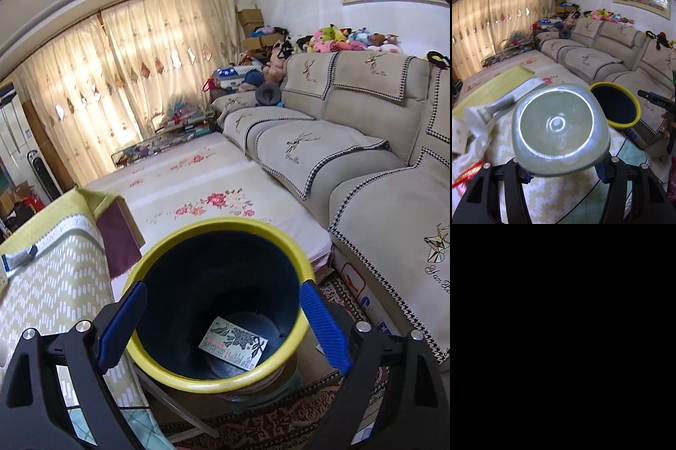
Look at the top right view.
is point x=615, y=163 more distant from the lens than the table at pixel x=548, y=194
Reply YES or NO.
NO.
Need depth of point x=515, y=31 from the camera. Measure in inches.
71.0 in.
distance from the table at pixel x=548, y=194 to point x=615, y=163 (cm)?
15.4 cm.
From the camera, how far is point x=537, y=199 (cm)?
14.0 cm.
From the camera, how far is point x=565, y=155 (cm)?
6.0 cm.
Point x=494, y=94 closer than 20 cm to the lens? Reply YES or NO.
NO.
